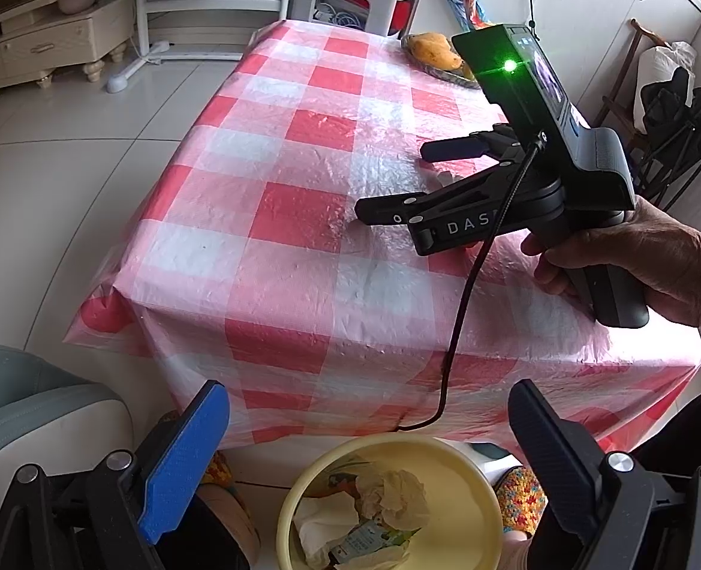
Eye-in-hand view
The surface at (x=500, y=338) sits 212 millimetres from the camera.
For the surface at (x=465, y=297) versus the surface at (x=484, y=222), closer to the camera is the surface at (x=484, y=222).
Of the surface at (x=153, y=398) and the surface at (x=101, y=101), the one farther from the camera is the surface at (x=101, y=101).
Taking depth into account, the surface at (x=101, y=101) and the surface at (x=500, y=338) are 1440 millimetres apart.
